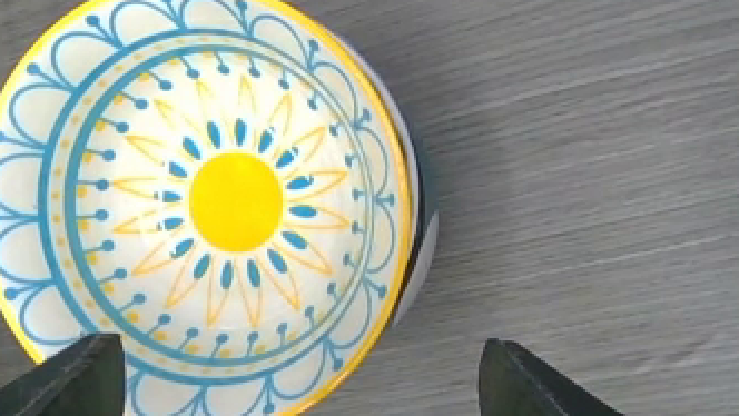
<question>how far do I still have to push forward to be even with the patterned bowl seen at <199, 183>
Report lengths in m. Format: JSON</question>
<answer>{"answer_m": 0.110}</answer>
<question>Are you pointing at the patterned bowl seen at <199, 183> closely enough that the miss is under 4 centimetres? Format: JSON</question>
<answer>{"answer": false}</answer>
